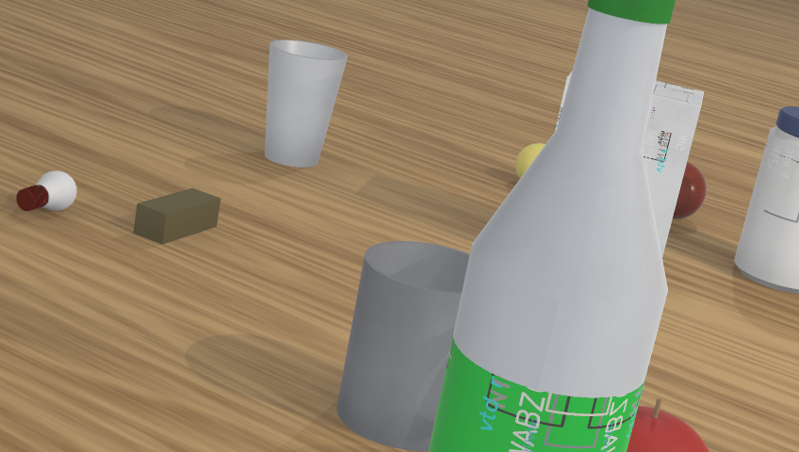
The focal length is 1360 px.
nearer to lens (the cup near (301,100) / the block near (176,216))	The block
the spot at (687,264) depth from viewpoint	117.4 centimeters
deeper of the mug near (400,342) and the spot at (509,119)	The spot at (509,119)
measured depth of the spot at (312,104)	121.5 centimeters
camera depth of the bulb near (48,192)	99.3 centimeters
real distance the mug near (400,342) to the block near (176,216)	31.2 centimeters
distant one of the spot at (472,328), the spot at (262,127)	The spot at (262,127)
